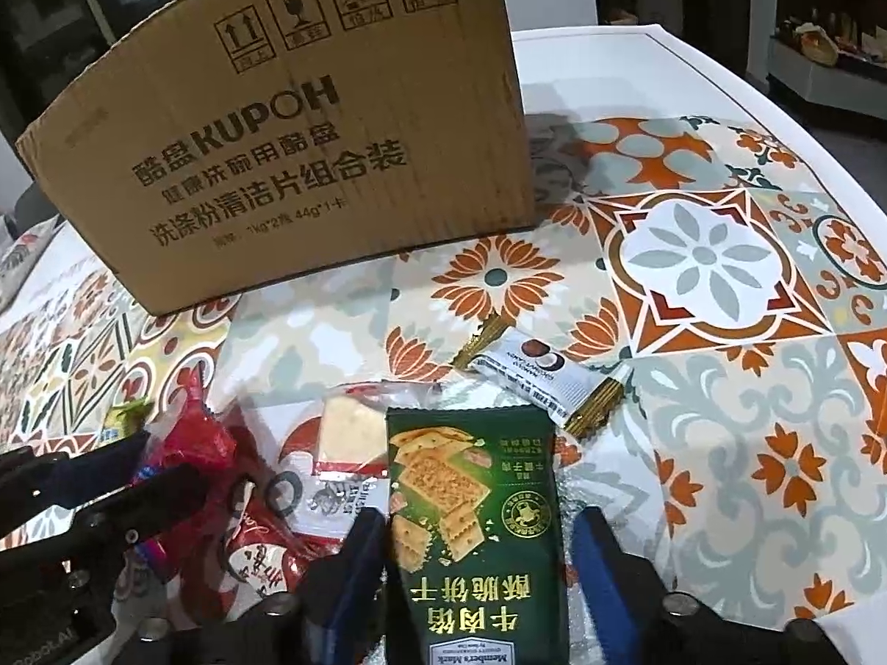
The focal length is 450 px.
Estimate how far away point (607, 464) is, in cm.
13.5
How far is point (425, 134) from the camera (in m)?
0.150
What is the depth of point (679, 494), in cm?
12.6
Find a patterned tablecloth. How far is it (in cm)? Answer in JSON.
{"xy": [730, 272], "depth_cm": 16.5}
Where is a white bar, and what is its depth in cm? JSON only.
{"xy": [539, 375], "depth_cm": 14.4}
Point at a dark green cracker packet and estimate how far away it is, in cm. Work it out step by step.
Position in the image: (477, 522)
Edges: (392, 553), (564, 548)
Size in the image = √((564 − 392)² + (553 − 548)²) = 172 px
Actual size ≈ 4.7 cm
Depth = focal length × actual size ÷ size in the image = 450 × 4.7 ÷ 172 = 12.3 cm
